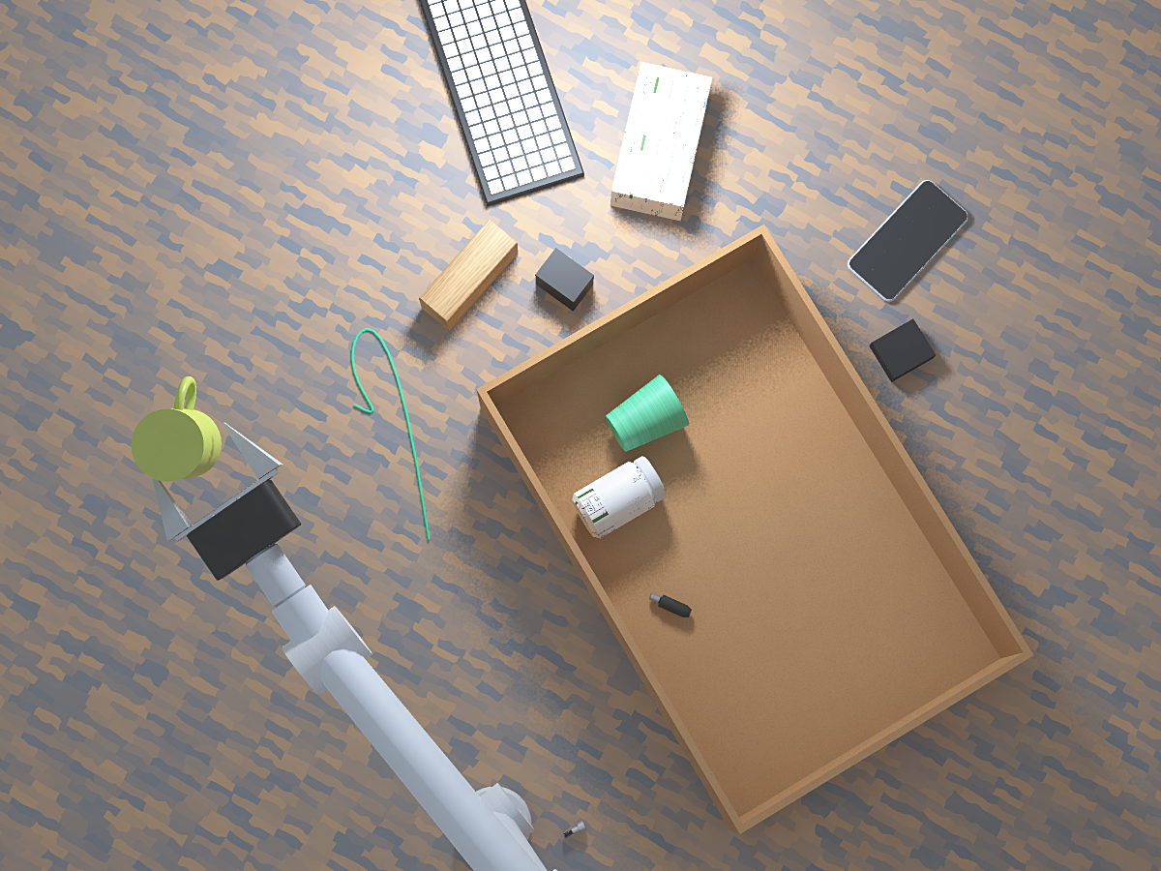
Q1. Is the surface at x=1129, y=449 less than 4.6 ft from the camera? (Y/N)
A1. N

Q2. Is the surface at x=253, y=859 less than 10 ft from the camera? (Y/N)
A2. Y

Q3. Is the phone at x=907, y=241 less than 6.2 ft from the camera? (Y/N)
A3. N

Q4. Is the block at x=468, y=275 less than 10 ft from the camera? (Y/N)
A4. Y

